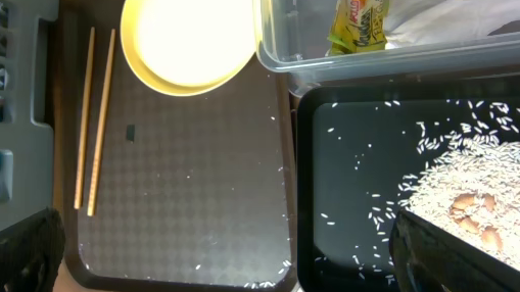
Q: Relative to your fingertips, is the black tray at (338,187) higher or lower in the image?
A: higher
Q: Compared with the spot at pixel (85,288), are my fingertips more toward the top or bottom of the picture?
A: top
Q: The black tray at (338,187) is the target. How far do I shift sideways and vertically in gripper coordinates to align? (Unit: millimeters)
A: right: 109 mm, then down: 120 mm
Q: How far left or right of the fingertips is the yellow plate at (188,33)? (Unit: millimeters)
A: left: 43 mm
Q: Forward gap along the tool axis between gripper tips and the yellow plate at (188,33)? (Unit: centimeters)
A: 32.4 cm
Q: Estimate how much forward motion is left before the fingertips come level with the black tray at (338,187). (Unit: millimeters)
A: 189 mm
